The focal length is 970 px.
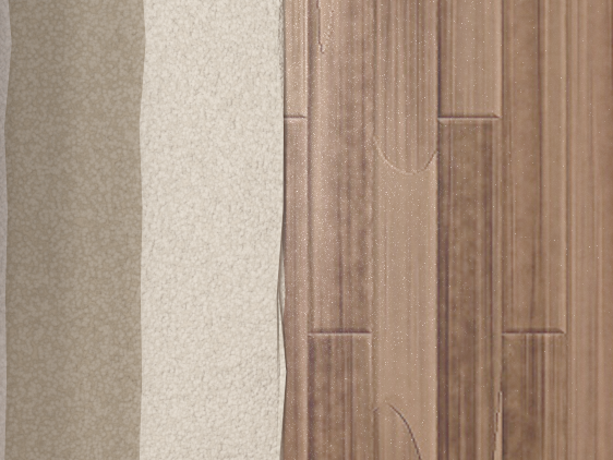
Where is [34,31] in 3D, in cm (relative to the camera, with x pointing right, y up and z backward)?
(-36, 26, -126)

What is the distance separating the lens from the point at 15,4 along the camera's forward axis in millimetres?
1254

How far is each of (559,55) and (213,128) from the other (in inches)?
18.5

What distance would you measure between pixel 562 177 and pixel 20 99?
2.38ft

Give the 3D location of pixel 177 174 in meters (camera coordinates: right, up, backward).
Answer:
(-0.17, 0.07, -1.27)

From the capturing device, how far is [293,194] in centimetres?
129

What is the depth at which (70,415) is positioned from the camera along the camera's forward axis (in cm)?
128

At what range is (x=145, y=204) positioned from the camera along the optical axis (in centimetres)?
127

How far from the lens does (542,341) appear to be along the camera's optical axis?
1.31 m

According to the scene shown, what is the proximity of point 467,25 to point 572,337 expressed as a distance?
44cm

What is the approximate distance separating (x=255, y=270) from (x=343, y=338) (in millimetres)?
148

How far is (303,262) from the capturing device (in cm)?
129

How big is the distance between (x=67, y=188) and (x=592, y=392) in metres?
0.75

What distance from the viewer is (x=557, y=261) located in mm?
1303

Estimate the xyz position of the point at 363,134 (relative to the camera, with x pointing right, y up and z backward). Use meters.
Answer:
(0.08, 0.13, -1.29)

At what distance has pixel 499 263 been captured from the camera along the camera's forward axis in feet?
4.27

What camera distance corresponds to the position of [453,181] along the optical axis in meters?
1.29

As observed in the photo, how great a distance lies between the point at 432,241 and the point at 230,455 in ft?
1.28
